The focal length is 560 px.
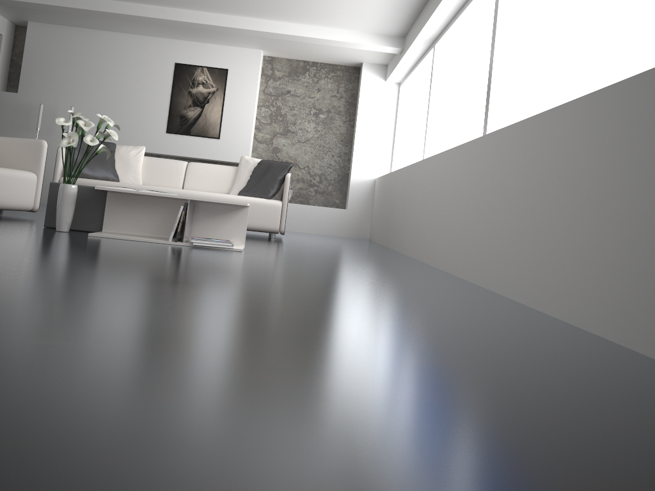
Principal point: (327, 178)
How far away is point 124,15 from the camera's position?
664 centimetres

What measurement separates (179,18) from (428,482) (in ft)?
21.7

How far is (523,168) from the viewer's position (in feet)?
8.84

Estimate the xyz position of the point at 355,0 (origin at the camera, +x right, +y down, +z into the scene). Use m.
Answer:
(0.29, -1.82, 5.78)

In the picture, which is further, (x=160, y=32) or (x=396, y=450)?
(x=160, y=32)

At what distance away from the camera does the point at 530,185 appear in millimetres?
2589

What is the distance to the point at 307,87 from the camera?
8.27 meters

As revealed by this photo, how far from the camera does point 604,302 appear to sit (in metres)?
1.88

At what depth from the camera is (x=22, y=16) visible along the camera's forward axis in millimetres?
7624

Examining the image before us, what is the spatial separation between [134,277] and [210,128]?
6.00 metres

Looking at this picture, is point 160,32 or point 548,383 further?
point 160,32

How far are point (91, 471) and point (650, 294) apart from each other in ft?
5.19

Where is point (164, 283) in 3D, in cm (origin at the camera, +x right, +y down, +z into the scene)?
(-58, 37, 199)

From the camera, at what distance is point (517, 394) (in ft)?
3.59

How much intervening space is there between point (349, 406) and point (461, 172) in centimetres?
296

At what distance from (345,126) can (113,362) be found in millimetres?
7362

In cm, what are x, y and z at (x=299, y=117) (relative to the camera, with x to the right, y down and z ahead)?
(-41, -89, 824)

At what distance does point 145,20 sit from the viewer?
22.1 ft

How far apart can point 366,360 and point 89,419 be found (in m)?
0.63

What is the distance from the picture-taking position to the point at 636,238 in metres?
1.74

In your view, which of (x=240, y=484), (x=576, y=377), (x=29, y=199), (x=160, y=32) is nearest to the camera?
(x=240, y=484)

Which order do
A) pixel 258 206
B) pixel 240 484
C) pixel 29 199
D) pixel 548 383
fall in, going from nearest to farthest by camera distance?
pixel 240 484 < pixel 548 383 < pixel 29 199 < pixel 258 206

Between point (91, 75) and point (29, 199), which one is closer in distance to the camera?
point (29, 199)
